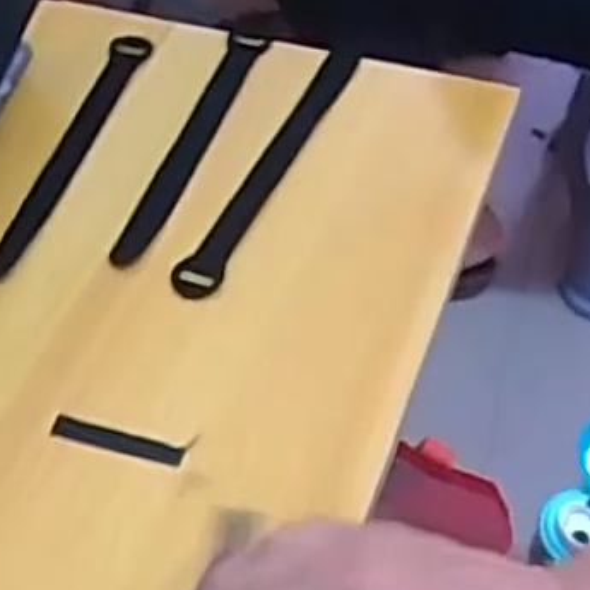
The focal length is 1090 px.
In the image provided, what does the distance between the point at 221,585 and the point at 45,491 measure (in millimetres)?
164

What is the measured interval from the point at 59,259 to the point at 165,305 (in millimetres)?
61

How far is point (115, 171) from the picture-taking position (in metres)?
0.584

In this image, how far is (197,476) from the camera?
463mm

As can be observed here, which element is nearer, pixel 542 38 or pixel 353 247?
pixel 353 247

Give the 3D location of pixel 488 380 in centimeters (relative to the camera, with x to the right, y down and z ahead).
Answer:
(21.0, 9.3, 119.5)

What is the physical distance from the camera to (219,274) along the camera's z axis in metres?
0.533

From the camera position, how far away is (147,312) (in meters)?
0.521

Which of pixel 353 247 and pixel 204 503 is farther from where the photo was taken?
pixel 353 247

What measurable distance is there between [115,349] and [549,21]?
0.539 m

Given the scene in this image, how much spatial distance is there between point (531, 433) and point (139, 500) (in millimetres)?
833

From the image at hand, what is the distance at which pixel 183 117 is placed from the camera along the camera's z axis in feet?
2.034

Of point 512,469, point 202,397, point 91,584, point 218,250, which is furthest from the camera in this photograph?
point 512,469

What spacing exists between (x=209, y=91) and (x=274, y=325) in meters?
0.177

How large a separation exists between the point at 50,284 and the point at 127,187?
82 mm

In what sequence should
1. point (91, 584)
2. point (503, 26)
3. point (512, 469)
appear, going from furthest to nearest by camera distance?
point (512, 469) → point (503, 26) → point (91, 584)

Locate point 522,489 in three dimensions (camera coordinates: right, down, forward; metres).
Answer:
(0.257, 0.220, 1.244)

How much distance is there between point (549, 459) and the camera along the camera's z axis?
4.047 feet

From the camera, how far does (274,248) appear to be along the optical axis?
0.547m

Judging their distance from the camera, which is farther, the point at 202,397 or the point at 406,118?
the point at 406,118

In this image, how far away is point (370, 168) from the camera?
583mm

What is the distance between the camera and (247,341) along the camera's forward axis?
1.688 ft

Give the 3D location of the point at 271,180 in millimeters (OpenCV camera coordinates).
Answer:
(-13, -60, 573)
